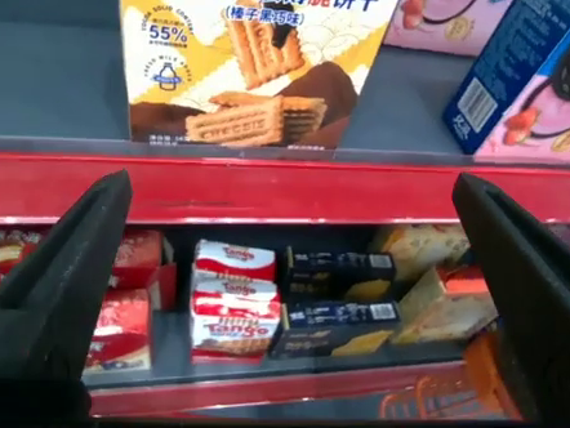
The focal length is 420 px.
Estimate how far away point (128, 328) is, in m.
0.478
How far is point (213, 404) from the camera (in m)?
0.573
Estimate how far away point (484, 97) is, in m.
0.266
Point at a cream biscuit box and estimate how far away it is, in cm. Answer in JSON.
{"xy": [254, 36], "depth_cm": 18.7}
